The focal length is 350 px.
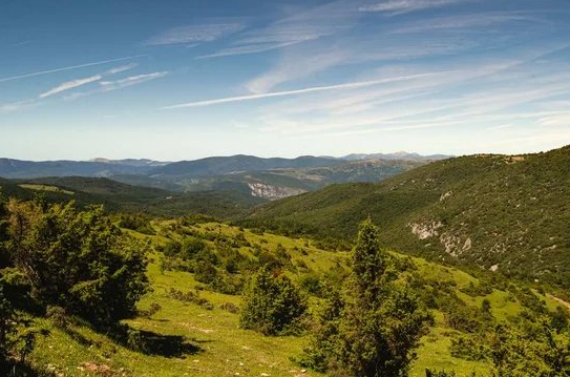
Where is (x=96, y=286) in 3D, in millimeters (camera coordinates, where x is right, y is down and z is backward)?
(-10250, 5308, -19008)

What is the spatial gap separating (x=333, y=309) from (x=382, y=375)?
4669 millimetres

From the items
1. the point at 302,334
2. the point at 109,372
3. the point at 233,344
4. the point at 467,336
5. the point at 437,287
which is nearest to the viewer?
the point at 109,372

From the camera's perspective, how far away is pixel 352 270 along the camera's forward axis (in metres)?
21.2

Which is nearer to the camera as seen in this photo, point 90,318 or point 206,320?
point 90,318

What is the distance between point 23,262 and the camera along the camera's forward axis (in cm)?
1880

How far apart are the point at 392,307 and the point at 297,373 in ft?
29.0

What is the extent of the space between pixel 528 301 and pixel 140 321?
236ft

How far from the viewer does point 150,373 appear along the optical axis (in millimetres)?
16638

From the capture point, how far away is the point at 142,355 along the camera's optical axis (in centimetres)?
1948

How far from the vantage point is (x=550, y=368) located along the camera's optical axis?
15.5 m

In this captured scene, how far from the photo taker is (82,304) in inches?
780

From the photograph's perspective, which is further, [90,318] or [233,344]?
[233,344]

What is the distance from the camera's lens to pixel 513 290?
250ft

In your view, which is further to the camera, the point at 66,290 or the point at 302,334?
the point at 302,334

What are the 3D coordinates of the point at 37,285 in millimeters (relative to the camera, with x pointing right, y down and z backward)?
(-13530, 5285, -19149)

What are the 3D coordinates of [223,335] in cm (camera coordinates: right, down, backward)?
(-545, 1299, -3094)

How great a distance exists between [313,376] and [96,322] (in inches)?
548

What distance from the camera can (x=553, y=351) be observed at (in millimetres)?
16066

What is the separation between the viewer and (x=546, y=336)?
1703 cm

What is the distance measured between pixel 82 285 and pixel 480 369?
32178 millimetres

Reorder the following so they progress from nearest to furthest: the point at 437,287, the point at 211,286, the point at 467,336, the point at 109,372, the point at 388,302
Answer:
the point at 109,372, the point at 388,302, the point at 467,336, the point at 211,286, the point at 437,287

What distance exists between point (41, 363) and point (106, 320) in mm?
8507
